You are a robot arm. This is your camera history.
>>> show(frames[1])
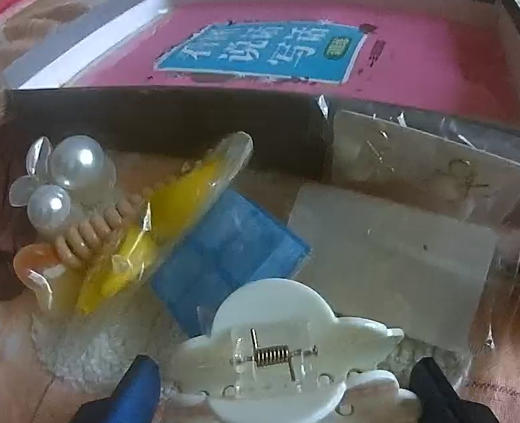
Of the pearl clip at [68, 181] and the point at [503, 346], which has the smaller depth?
That's the point at [503, 346].
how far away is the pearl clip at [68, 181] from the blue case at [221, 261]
Straight line: 8.1 cm.
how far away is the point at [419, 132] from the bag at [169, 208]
7.7 cm or so.
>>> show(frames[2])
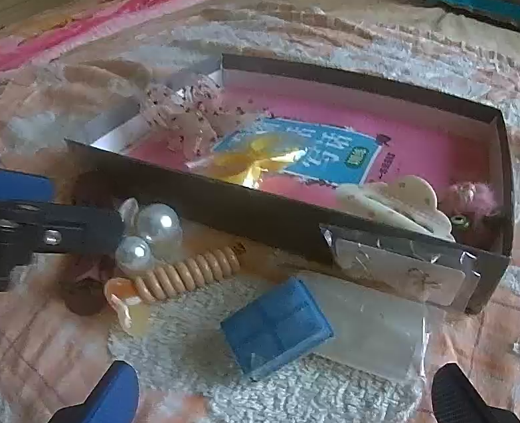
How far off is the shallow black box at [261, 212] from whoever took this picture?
About 22.2 cm.
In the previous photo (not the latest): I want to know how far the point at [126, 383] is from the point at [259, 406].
Estimated: 3.5 cm.
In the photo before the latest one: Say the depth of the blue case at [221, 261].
11.3 cm from the camera.
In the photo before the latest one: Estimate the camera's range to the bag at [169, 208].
Maybe 11.9 cm.
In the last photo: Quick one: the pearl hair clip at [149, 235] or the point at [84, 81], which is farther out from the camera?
The point at [84, 81], it's more distant.
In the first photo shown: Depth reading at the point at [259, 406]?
Roughly 8.3 cm from the viewpoint.
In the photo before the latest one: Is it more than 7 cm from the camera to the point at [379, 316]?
Yes
